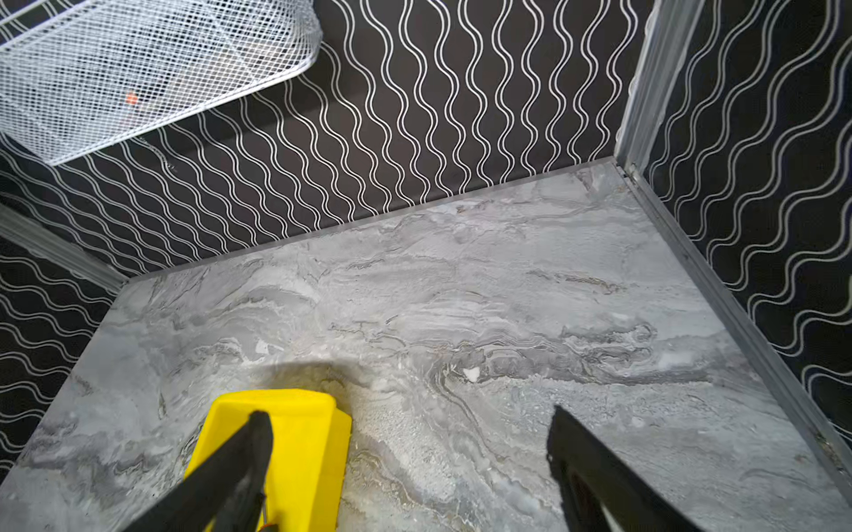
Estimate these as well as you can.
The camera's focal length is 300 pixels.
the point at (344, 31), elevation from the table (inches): 11.1
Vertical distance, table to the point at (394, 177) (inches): 2.0
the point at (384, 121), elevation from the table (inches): 6.1
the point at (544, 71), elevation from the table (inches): 6.2
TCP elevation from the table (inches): 12.0
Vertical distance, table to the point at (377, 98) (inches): 7.6
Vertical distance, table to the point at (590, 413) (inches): 0.0
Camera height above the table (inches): 16.0
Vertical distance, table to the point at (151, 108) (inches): 12.5
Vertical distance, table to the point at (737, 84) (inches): 6.0
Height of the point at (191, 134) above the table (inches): 9.0
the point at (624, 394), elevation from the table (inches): 0.0
